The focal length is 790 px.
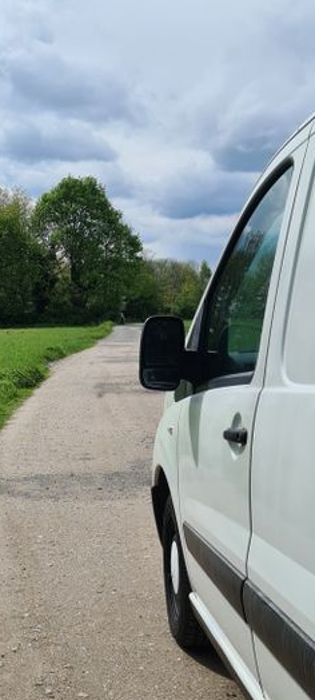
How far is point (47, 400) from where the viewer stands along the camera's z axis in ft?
49.3

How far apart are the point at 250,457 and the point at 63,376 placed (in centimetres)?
1832

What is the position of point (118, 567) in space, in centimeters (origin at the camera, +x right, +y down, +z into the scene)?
(-26, 142, 508)

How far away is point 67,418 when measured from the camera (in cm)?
1236

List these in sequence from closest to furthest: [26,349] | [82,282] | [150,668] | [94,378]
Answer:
[150,668]
[94,378]
[26,349]
[82,282]

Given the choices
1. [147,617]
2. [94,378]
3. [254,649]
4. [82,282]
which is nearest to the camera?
[254,649]

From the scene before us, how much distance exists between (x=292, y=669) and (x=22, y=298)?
68.5 meters

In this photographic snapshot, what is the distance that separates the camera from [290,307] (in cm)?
216

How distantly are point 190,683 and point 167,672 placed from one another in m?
0.15

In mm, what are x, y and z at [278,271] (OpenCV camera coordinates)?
(346, -220, 2325)

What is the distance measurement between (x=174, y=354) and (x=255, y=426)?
106 cm

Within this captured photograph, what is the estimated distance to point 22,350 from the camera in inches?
1072

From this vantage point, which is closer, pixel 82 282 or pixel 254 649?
pixel 254 649

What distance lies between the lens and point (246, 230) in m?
3.04

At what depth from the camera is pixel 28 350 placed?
89.1ft

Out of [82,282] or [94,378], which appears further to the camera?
[82,282]

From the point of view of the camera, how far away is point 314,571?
1753 millimetres

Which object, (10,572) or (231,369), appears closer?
(231,369)

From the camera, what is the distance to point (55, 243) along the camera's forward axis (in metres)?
73.3

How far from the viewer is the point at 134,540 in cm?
573

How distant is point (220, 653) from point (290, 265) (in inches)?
56.0

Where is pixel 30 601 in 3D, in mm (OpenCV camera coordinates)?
(-730, 1435, 4409)

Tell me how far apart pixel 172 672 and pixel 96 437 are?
710 cm
